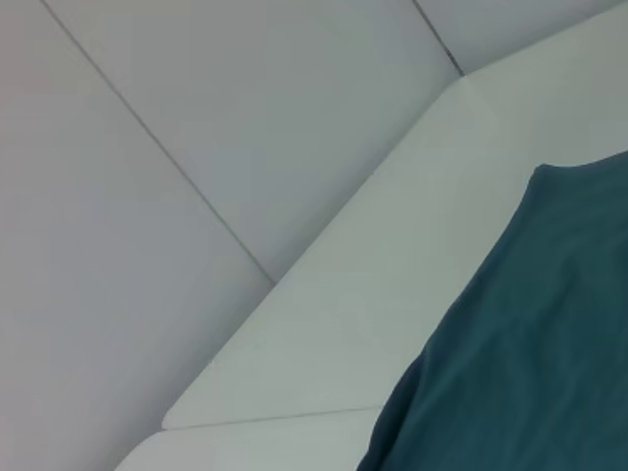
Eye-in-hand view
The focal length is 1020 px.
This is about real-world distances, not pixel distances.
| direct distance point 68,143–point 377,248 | 30 cm. |
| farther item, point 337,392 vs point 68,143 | Point 68,143. |
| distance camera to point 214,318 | 104 cm. |
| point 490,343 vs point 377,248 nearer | Point 490,343. |
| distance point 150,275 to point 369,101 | 34 cm. |
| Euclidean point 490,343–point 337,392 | 15 cm. |
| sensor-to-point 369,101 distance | 117 cm. |
